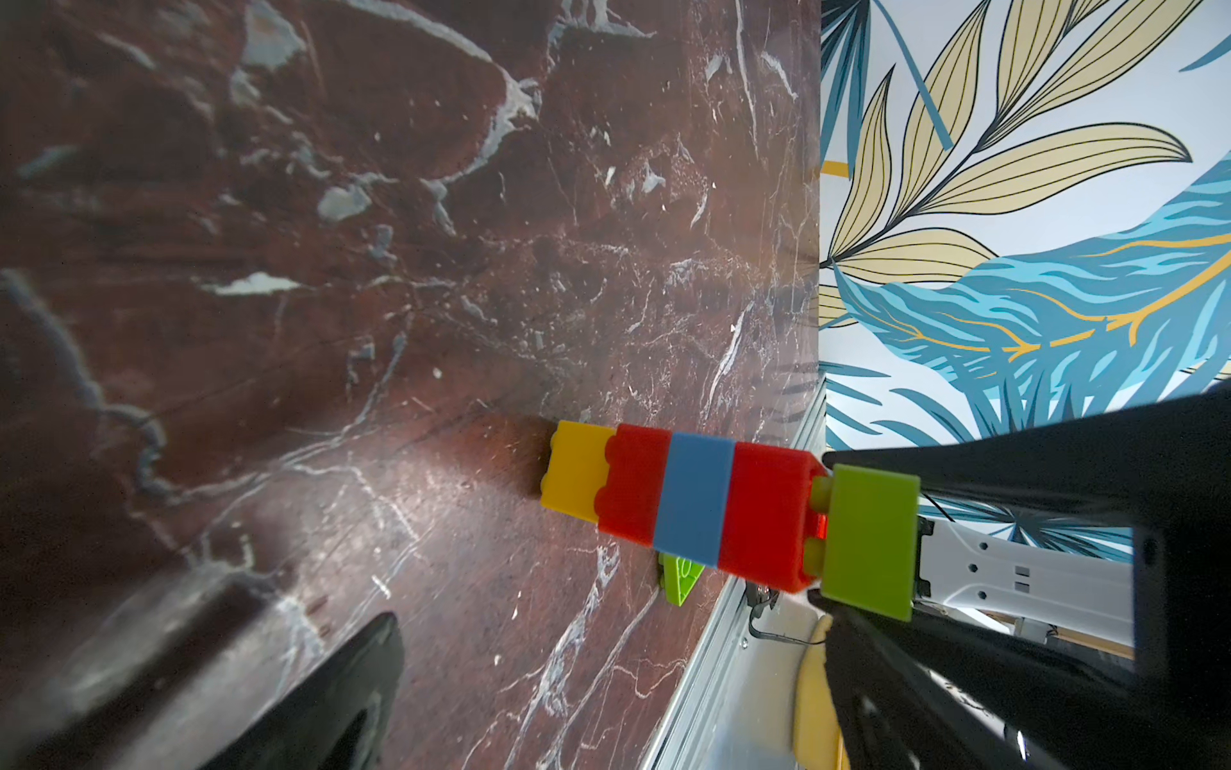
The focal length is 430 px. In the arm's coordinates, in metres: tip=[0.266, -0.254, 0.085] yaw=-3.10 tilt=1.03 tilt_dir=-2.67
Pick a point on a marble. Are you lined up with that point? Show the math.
Marble: at (378, 233)
Where the gripper would land if lowered vertically: (428, 545)
Error right in the picture ≈ -0.010 m
Error up in the picture ≈ 0.086 m
Picture right, in the arm's axes = (cos(yaw), sin(yaw)) = (cos(-3.10), sin(-3.10)) = (-0.999, -0.042)
Picture up, in the arm's axes = (-sin(yaw), cos(yaw)) = (0.042, -0.999)
Move = error right · picture right + error up · picture up = -0.010 · (-0.999, -0.042) + 0.086 · (0.042, -0.999) = (0.014, -0.085) m
Target = tip + move = (0.266, -0.254) + (0.014, -0.085) = (0.280, -0.339) m
Length of the move = √(0.014² + (-0.085)²) = 0.086 m
Lined up (within 0.02 m)? 0.086 ≥ 0.02, so no
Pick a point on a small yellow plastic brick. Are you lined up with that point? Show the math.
Small yellow plastic brick: at (574, 479)
Where the gripper would land if lowered vertically: (428, 545)
Error right in the picture ≈ 0.042 m
Error up in the picture ≈ 0.012 m
Picture right, in the arm's axes = (cos(yaw), sin(yaw)) = (cos(-3.10), sin(-3.10)) = (-0.999, -0.042)
Picture up, in the arm's axes = (-sin(yaw), cos(yaw)) = (0.042, -0.999)
Move = error right · picture right + error up · picture up = 0.042 · (-0.999, -0.042) + 0.012 · (0.042, -0.999) = (-0.041, -0.014) m
Target = tip + move = (0.266, -0.254) + (-0.041, -0.014) = (0.225, -0.268) m
Length of the move = √((-0.041)² + (-0.014)²) = 0.043 m
Lined up (within 0.02 m)? 0.043 ≥ 0.02, so no
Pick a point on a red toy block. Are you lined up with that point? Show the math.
Red toy block: at (626, 501)
Where the gripper would land if lowered vertically: (428, 545)
Error right in the picture ≈ 0.033 m
Error up in the picture ≈ 0.013 m
Picture right, in the arm's axes = (cos(yaw), sin(yaw)) = (cos(-3.10), sin(-3.10)) = (-0.999, -0.042)
Picture up, in the arm's axes = (-sin(yaw), cos(yaw)) = (0.042, -0.999)
Move = error right · picture right + error up · picture up = 0.033 · (-0.999, -0.042) + 0.013 · (0.042, -0.999) = (-0.032, -0.014) m
Target = tip + move = (0.266, -0.254) + (-0.032, -0.014) = (0.234, -0.268) m
Length of the move = √((-0.032)² + (-0.014)²) = 0.035 m
Lined up (within 0.02 m)? 0.035 ≥ 0.02, so no
